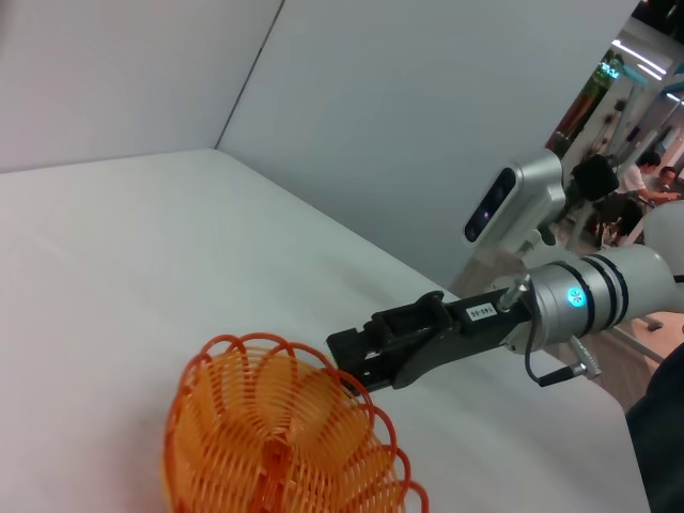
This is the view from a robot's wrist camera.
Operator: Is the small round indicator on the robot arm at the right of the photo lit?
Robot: Yes, the round indicator is lit.
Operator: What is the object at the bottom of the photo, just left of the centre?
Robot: A woven basket
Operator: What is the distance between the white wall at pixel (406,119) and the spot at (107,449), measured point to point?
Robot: 56.4 cm
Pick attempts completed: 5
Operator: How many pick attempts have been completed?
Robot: 5 pick attempts
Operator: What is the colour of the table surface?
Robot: White
